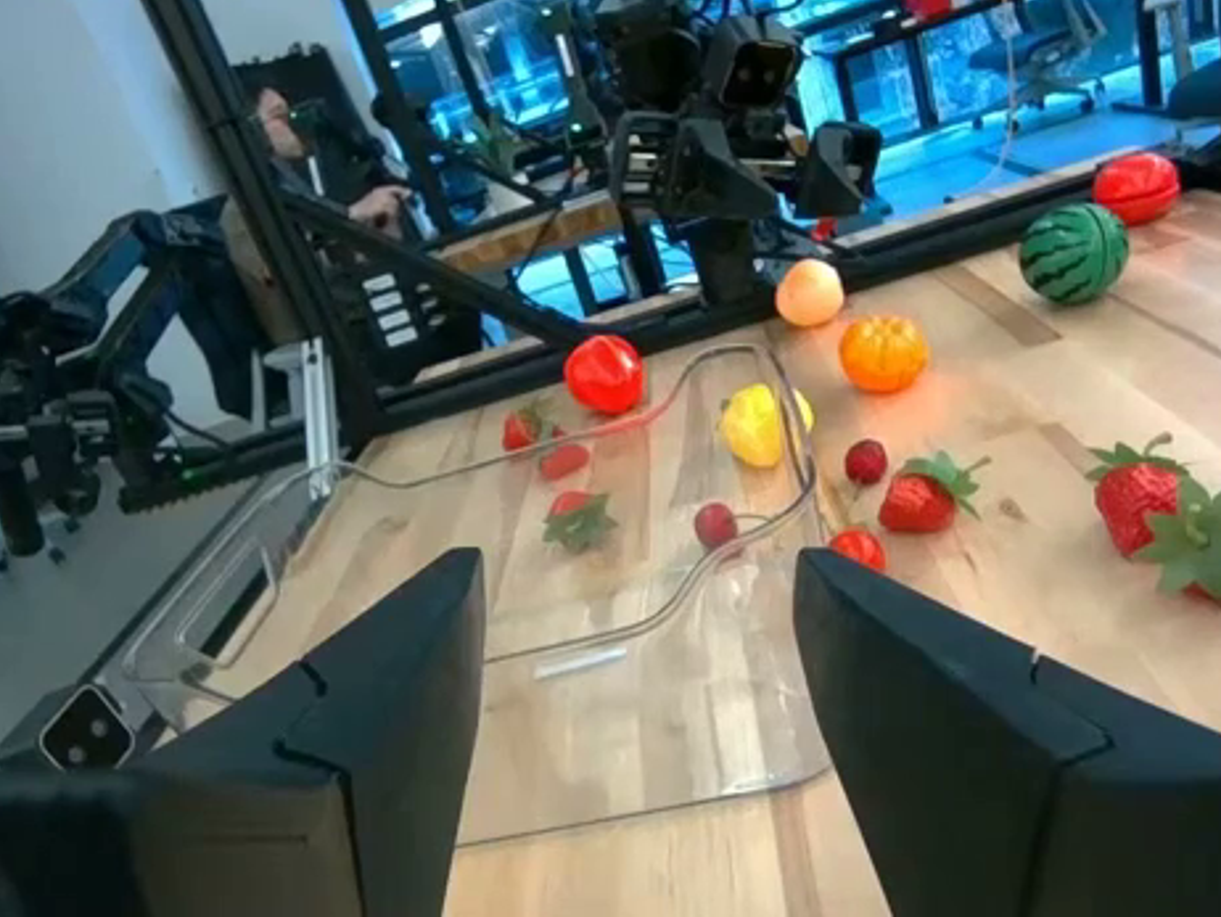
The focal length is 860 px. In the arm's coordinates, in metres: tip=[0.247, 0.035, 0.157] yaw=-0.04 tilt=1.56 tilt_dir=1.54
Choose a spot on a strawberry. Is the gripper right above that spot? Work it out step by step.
Strawberry: pixel (934, 484)
Going straight down, the gripper lands: below the image
Gap right in the image ≈ 0.108 m
Gap up in the image ≈ 0.260 m
Image right, in the arm's axes = (cos(yaw), sin(yaw)) = (cos(-0.04), sin(-0.04)) = (0.999, -0.040)
Image up, in the arm's axes = (-sin(yaw), cos(yaw)) = (0.040, 0.999)
Move = gap right × image right + gap up × image up = 0.108 × (0.999, -0.040) + 0.260 × (0.040, 0.999) = (0.118, 0.255) m
Goal = tip + move = (0.247, 0.035) + (0.118, 0.255) = (0.365, 0.290) m
Distance to move = √(0.118² + 0.255²) = 0.281 m
Lined up (within 0.02 m)? 0.281 ≥ 0.02, so no
